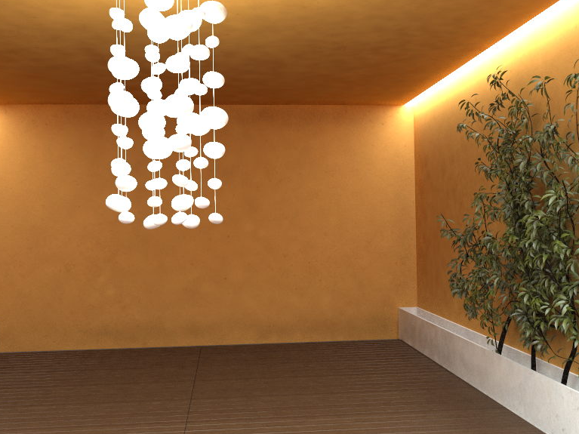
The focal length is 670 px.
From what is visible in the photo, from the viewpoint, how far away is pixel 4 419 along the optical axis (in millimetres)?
5212

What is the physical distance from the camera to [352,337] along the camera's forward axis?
8.52 meters

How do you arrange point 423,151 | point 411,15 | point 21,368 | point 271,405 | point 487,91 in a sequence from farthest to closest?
point 423,151 → point 21,368 → point 487,91 → point 271,405 → point 411,15

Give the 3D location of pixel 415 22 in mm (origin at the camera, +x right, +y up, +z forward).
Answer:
(953, 1473, 5048)

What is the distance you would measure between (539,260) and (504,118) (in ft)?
5.39

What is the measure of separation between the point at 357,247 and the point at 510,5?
4.33 m

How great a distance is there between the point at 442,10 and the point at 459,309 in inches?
134

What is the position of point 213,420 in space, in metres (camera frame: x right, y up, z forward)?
(-0.58, -1.54, 5.08)

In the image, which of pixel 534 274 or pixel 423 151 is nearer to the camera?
pixel 534 274

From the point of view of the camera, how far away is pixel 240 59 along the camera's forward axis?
610cm

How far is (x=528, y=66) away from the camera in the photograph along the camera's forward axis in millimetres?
5351

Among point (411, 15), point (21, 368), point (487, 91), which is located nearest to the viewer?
point (411, 15)

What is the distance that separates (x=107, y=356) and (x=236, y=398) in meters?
2.55

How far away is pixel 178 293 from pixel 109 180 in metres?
1.62

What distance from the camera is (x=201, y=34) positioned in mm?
5286

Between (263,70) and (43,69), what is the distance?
2.10 m

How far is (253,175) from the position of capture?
842 centimetres

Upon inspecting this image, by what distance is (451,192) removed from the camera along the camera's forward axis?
7244mm

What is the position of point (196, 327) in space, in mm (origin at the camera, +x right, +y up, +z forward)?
(-1152, -1377, 8325)

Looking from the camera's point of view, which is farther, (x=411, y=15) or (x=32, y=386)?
(x=32, y=386)

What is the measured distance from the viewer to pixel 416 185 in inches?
337

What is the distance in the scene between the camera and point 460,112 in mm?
6902

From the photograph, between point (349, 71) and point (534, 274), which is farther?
point (349, 71)
